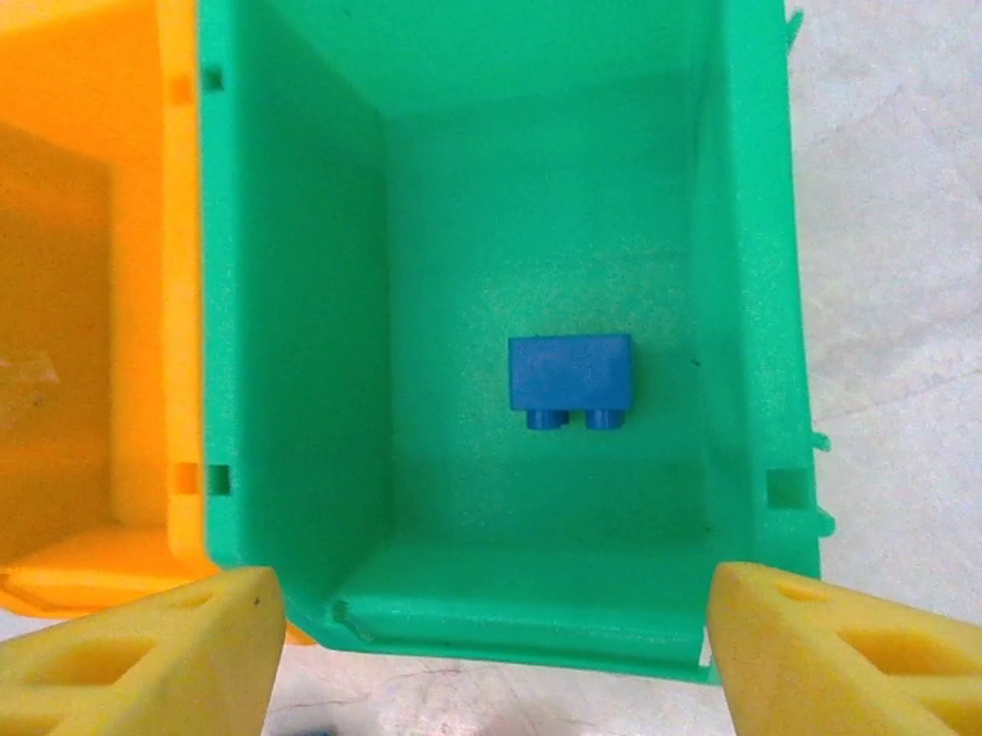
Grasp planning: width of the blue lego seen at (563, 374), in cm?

1.9

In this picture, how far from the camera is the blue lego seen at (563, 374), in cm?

15.4

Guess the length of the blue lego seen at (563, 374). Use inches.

1.2

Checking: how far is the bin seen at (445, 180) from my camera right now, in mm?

198

